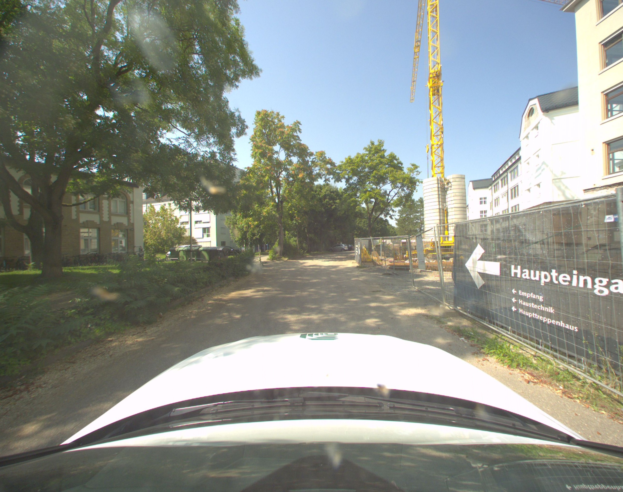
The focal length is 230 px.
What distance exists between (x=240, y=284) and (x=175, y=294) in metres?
4.24

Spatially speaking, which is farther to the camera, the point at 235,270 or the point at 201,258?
the point at 201,258

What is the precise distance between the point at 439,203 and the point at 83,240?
2976cm

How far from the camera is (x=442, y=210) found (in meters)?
18.3

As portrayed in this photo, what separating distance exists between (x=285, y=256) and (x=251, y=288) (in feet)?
50.5

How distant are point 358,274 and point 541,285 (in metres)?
9.34

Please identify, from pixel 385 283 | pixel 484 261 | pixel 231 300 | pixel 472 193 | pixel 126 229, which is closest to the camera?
pixel 484 261

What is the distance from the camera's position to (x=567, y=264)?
262cm

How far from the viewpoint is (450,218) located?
18.1m

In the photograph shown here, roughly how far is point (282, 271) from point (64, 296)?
29.3ft

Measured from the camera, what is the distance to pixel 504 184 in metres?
55.7

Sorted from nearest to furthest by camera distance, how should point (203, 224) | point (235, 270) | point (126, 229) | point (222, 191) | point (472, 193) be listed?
1. point (222, 191)
2. point (235, 270)
3. point (126, 229)
4. point (203, 224)
5. point (472, 193)

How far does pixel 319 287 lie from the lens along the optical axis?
8.78 meters

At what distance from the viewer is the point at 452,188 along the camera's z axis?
1797 cm

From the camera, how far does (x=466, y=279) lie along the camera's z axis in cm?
460

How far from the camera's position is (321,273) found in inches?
501

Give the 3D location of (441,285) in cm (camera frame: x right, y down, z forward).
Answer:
(294, 94, 545)

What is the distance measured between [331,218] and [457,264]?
29652 millimetres

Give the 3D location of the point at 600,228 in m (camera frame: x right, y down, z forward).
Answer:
(2.99, -0.16, 2.45)

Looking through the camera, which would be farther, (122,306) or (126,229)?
(126,229)

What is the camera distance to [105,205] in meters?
20.8

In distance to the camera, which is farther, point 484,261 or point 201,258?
point 201,258

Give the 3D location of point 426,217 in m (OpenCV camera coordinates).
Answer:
(8.94, -2.17, 18.89)
